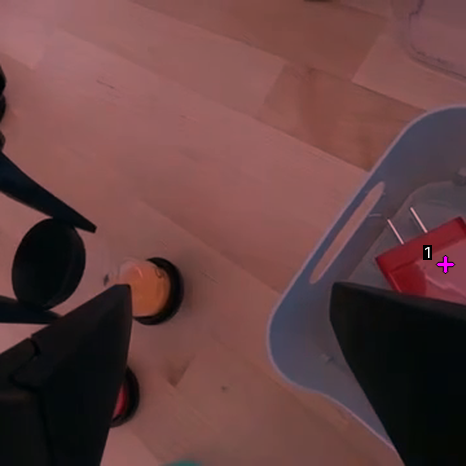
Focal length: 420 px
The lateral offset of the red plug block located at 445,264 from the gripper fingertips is 11.0 centimeters right.
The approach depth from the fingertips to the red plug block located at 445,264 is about 9.0 centimeters.
